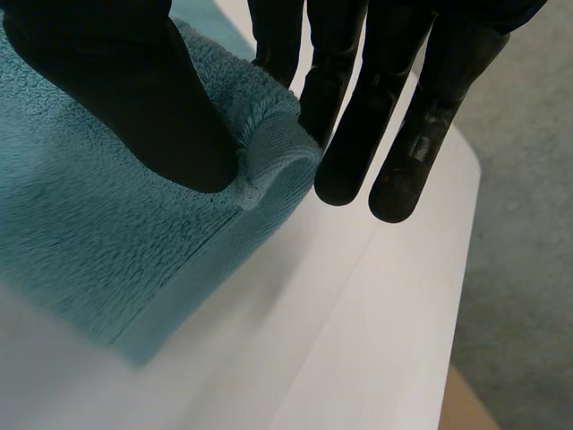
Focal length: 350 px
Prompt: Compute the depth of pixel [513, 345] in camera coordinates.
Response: 0.818 meters

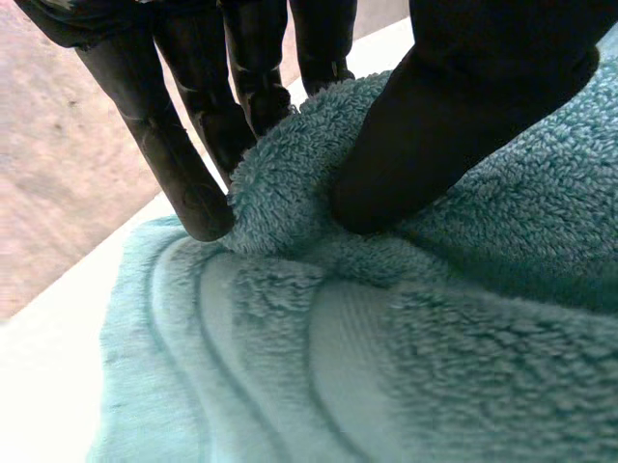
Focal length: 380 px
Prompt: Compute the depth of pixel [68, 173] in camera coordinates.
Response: 0.511 meters

